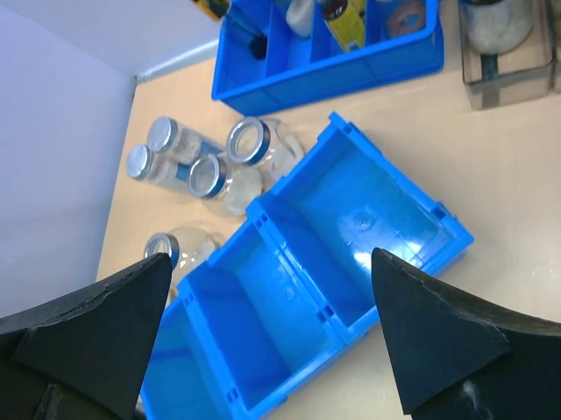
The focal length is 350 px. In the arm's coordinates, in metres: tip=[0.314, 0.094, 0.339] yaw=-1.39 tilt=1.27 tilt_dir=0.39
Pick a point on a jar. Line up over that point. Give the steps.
Jar: at (261, 143)
Going straight down, the gripper lands at: (434, 301)
Gap right in the image ≈ -0.163 m
Gap up in the image ≈ 0.207 m
Image right, in the arm's axes = (cos(yaw), sin(yaw)) = (cos(-1.39), sin(-1.39)) = (0.180, -0.984)
Image up, in the arm's axes = (-sin(yaw), cos(yaw)) = (0.984, 0.180)
Move = gap right × image right + gap up × image up = -0.163 × (0.180, -0.984) + 0.207 × (0.984, 0.180) = (0.174, 0.198) m
Target = tip + move = (0.314, 0.094) + (0.174, 0.198) = (0.488, 0.292) m
Length of the move = √(0.174² + 0.198²) = 0.264 m
Lined up already (within 0.02 m)? 0.264 ≥ 0.02, so no
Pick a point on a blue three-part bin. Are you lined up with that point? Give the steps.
Blue three-part bin: at (279, 302)
Going straight down, the gripper lands at: (434, 301)
Gap right in the image ≈ -0.213 m
Gap up in the image ≈ 0.012 m
Image right, in the arm's axes = (cos(yaw), sin(yaw)) = (cos(-1.39), sin(-1.39)) = (0.180, -0.984)
Image up, in the arm's axes = (-sin(yaw), cos(yaw)) = (0.984, 0.180)
Move = gap right × image right + gap up × image up = -0.213 × (0.180, -0.984) + 0.012 × (0.984, 0.180) = (-0.027, 0.212) m
Target = tip + move = (0.314, 0.094) + (-0.027, 0.212) = (0.287, 0.306) m
Length of the move = √((-0.027)² + 0.212²) = 0.214 m
Lined up (within 0.02 m)? 0.214 ≥ 0.02, so no
